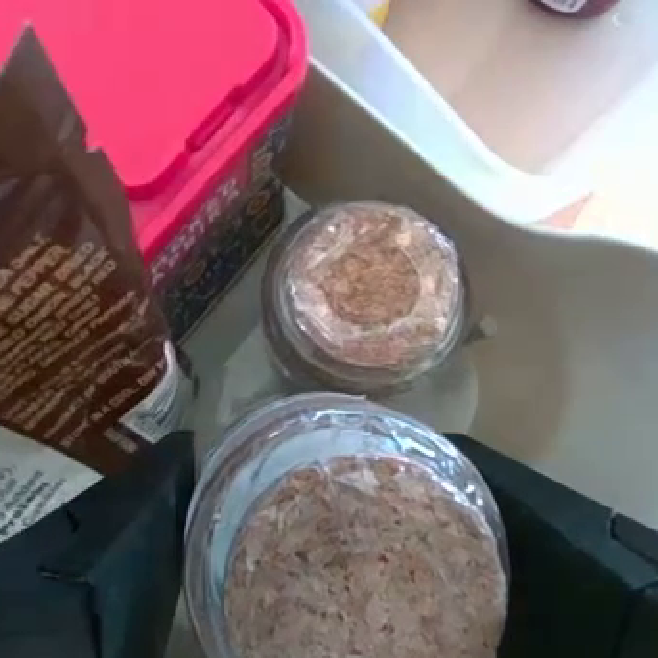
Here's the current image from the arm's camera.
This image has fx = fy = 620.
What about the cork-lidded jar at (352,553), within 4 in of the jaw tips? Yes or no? Yes
